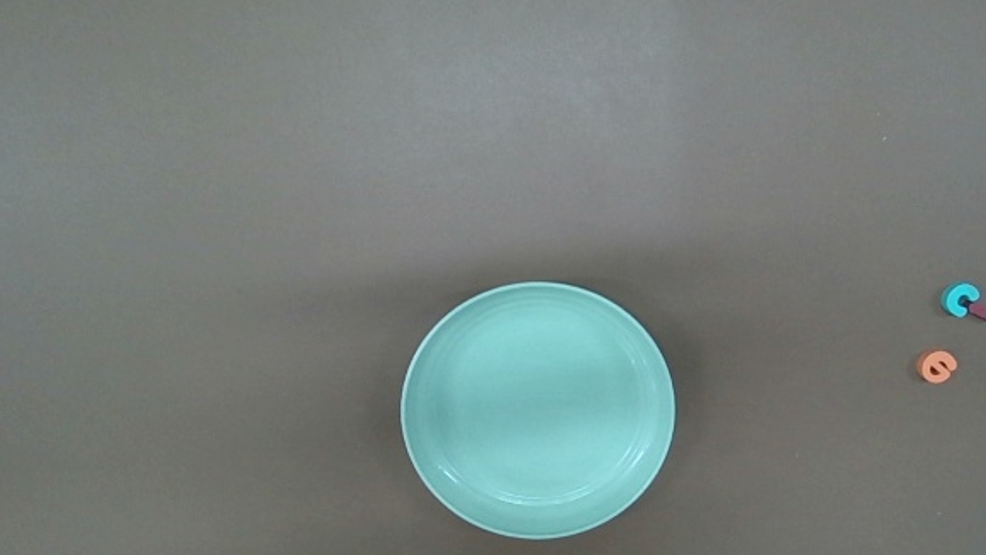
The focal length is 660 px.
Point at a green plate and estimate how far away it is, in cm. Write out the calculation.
Location: (537, 408)
Edge pixels: (444, 317), (630, 503)
Size in the image = √((630 - 444)² + (503 - 317)²) = 263 px
Actual size ≈ 19.5 cm
Distance = focal length × actual size / size in the image = 660 × 19.5 / 263 = 48.9 cm
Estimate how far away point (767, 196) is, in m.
0.468
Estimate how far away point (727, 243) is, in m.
0.475
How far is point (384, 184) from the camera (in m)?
0.458
